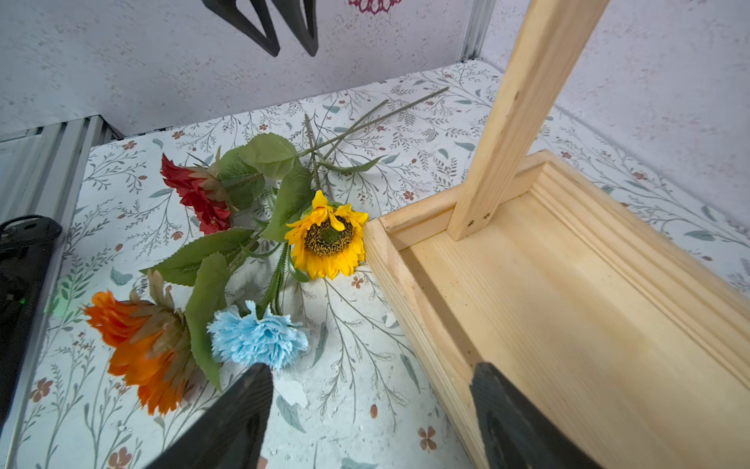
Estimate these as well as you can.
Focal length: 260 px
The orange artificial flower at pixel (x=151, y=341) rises 81 mm from the table.
